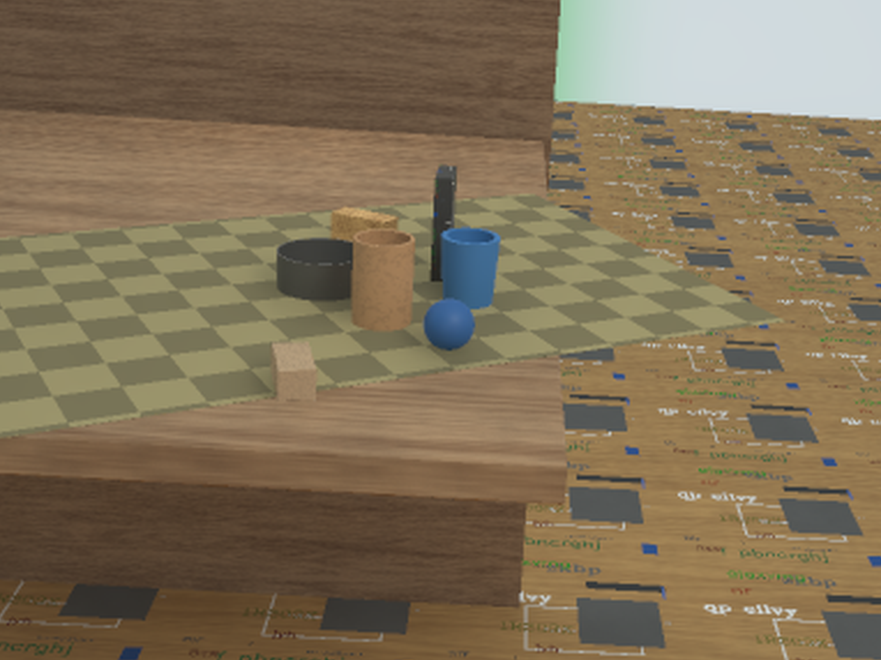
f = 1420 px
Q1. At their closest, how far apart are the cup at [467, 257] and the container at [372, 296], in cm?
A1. 4 centimetres

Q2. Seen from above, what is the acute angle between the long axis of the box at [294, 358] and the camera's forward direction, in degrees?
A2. 12 degrees

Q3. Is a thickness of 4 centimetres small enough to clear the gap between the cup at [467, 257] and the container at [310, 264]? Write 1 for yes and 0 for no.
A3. 1

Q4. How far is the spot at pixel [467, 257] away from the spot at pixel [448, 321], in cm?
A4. 11 centimetres

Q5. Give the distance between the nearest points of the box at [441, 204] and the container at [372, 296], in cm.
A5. 9 centimetres

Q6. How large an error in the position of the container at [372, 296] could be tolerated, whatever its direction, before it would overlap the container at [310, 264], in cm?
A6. 3 centimetres

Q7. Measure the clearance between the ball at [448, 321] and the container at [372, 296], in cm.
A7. 3 centimetres

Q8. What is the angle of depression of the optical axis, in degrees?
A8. 20 degrees

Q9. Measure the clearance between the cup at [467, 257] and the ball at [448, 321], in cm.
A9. 7 centimetres

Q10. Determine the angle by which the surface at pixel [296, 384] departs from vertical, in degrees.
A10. 0 degrees

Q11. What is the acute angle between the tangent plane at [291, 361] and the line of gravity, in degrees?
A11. 88 degrees

